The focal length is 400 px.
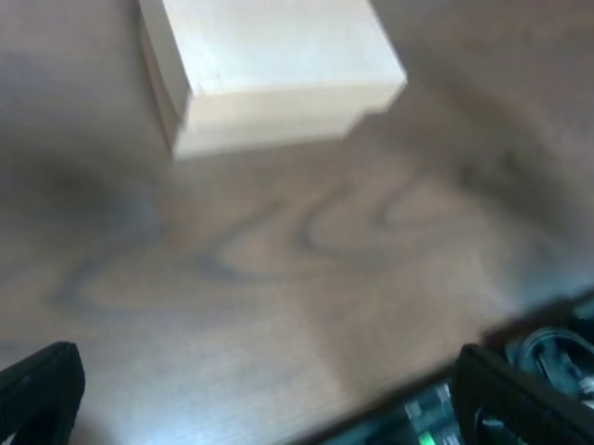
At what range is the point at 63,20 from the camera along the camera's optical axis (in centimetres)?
35.6

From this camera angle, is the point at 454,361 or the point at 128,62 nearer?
the point at 128,62

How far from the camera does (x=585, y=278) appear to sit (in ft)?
1.746

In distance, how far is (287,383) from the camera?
0.336 metres

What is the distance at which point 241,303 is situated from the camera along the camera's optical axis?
34.2cm

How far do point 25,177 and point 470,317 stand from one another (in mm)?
443

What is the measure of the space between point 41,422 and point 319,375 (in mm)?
296

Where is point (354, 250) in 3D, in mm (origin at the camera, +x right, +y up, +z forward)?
(56, -28, 406)

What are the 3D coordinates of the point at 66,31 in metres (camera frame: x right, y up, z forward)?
(-0.214, 0.178, 0.354)

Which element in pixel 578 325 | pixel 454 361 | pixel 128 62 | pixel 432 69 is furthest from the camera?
pixel 432 69

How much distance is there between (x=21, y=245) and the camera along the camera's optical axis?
28.6cm

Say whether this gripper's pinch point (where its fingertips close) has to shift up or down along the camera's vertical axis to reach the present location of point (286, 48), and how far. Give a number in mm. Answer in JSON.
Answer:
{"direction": "up", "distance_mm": 169}

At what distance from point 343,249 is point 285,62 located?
0.184 metres

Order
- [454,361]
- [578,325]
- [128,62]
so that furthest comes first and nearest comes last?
[578,325] → [454,361] → [128,62]

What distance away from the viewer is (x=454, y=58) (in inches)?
22.56

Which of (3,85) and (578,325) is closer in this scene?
(3,85)

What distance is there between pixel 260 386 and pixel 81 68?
32.2 cm

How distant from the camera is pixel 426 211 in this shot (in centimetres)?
46.1

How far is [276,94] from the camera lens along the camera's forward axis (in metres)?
0.304

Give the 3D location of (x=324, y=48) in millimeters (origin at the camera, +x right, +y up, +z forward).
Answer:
(22, 142, 330)

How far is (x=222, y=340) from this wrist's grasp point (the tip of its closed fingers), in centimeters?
24.5

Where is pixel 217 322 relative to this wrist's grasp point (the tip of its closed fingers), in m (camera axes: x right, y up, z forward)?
(-0.058, -0.049, 0.234)

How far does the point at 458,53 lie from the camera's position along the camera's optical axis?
581 mm

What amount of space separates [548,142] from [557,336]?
0.299 metres

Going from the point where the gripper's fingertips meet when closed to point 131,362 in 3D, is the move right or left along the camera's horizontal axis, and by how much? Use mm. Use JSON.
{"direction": "left", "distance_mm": 116}

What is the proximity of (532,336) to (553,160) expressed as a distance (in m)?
0.289

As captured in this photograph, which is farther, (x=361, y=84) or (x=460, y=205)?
(x=460, y=205)
